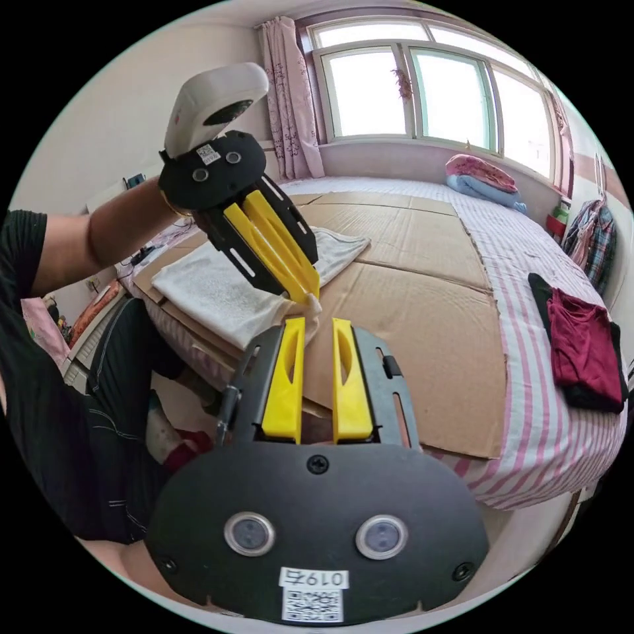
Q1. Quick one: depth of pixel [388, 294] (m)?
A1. around 0.276 metres

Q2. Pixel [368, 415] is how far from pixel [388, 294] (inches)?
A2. around 9.6 inches

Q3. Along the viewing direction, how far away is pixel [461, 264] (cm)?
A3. around 30.4 centimetres

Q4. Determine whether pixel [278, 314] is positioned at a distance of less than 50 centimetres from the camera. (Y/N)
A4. Y

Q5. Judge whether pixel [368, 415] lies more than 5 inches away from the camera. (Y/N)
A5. N

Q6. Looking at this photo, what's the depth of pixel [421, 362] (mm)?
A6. around 195 millimetres

